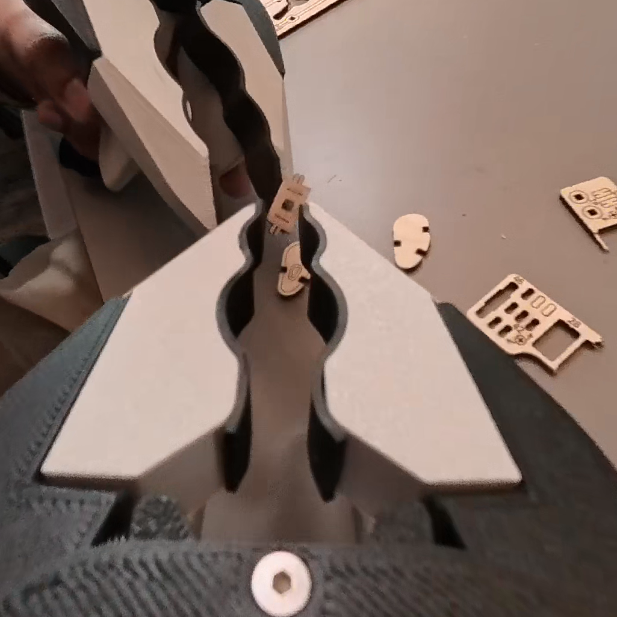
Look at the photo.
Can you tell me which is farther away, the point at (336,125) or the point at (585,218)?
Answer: The point at (336,125).
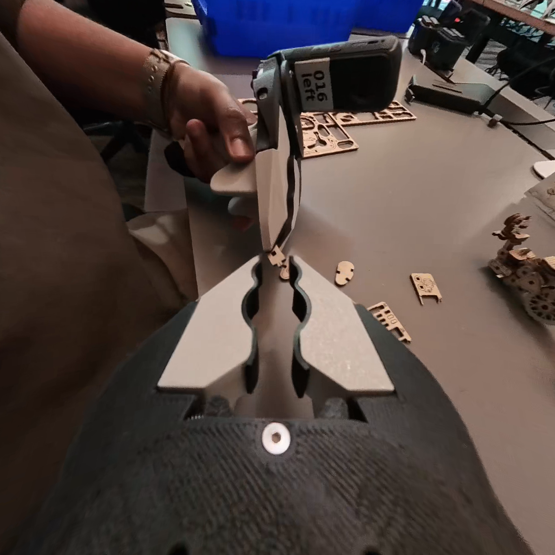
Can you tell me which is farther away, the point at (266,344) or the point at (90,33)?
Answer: The point at (90,33).
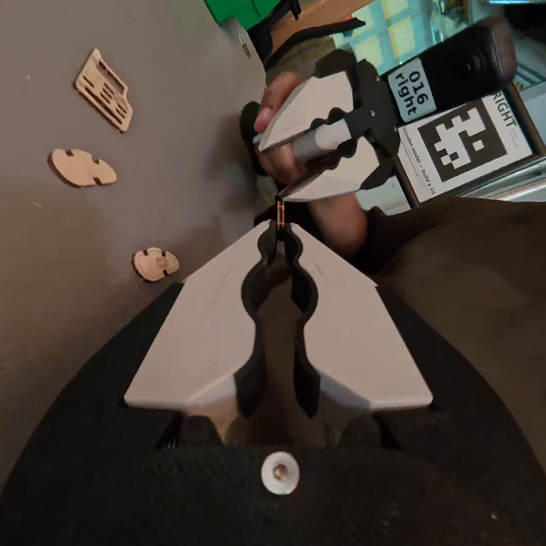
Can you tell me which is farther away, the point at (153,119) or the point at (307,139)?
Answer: The point at (307,139).
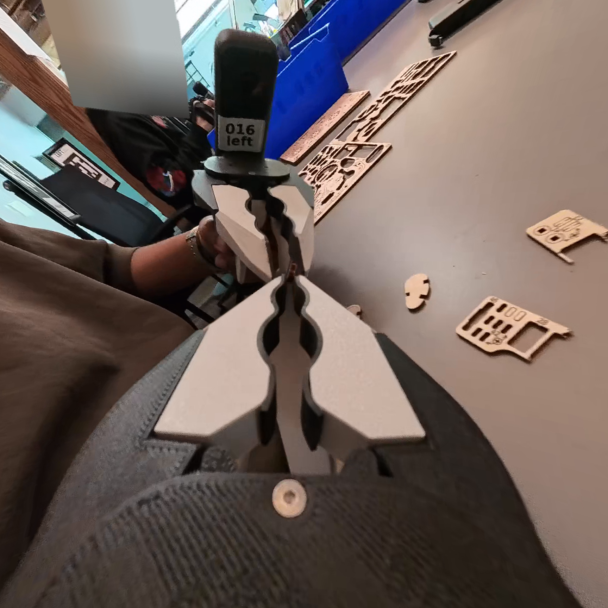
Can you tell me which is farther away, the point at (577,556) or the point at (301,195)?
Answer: The point at (301,195).
